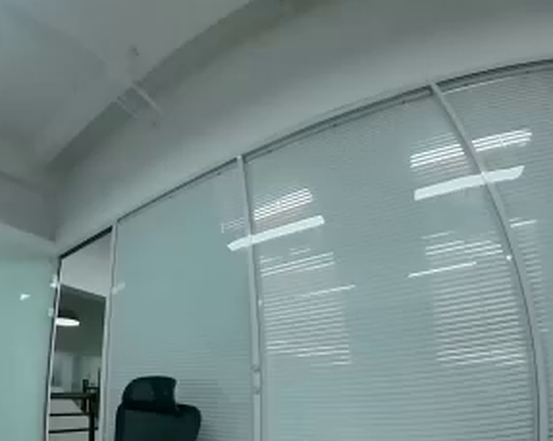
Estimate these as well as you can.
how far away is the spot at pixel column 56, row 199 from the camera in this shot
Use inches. 100 inches
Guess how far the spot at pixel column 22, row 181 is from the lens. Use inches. 87 inches
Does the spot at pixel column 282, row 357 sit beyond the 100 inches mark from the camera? no
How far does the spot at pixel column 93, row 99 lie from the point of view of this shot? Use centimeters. 217 centimeters
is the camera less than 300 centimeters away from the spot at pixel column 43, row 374 yes
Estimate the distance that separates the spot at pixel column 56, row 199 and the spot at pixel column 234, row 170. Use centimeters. 209 centimeters
